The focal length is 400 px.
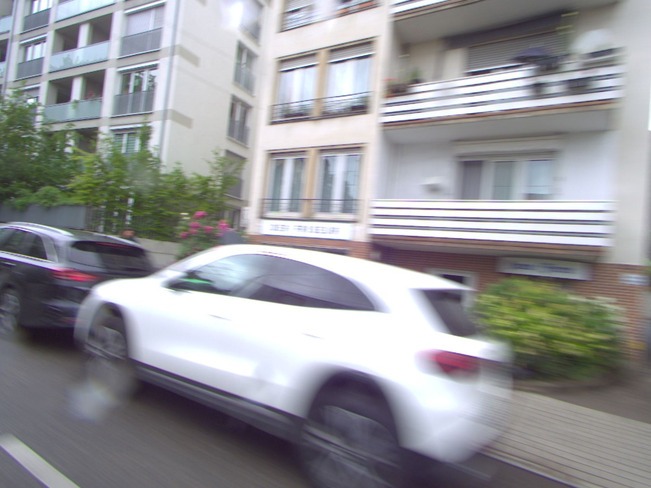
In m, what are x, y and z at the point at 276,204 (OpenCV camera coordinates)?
(-1.49, -1.14, 12.26)

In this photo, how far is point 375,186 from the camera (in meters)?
10.1

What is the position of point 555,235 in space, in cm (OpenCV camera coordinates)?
(458, -16, 784)

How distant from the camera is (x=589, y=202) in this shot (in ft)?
27.9

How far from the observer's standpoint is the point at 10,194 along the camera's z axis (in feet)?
56.1

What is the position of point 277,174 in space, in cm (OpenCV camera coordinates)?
(-145, -203, 1232)

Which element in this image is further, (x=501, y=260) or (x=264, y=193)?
(x=264, y=193)

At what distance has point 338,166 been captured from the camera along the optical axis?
10847mm

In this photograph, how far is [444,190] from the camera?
1028 cm

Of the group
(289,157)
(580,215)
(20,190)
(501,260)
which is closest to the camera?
(580,215)

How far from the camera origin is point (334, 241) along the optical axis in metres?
10.6

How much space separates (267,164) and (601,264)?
8913 millimetres

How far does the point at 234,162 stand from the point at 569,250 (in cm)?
1391

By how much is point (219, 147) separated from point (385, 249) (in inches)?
513

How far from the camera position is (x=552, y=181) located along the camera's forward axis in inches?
354

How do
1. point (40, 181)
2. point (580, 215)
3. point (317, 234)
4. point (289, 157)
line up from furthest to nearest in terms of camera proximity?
point (40, 181), point (289, 157), point (317, 234), point (580, 215)

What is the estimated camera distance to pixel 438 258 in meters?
10.1

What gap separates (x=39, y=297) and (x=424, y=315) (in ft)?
15.3

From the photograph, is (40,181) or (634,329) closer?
(634,329)

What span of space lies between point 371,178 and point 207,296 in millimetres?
7340

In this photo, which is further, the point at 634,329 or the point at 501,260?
the point at 501,260

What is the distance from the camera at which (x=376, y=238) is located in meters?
9.90

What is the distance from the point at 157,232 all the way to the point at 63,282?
485 inches
